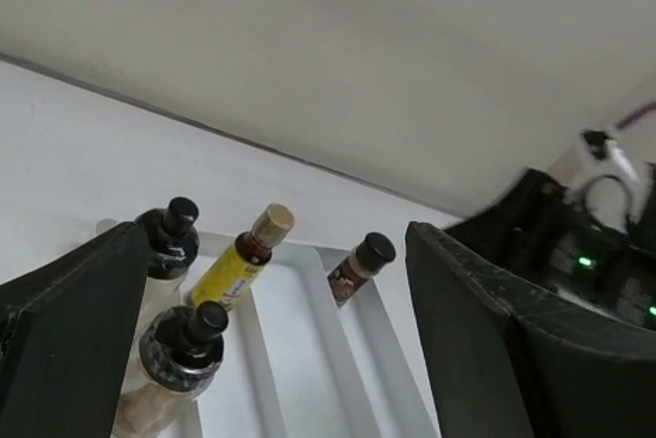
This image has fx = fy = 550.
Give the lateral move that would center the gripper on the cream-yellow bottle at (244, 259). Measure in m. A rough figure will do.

0.04 m left.

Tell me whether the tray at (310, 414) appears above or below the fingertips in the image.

Below.

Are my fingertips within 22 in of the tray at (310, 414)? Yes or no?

Yes.

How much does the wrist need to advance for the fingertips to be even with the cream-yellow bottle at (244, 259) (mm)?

Approx. 165 mm.

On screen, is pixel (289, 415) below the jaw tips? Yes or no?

Yes.

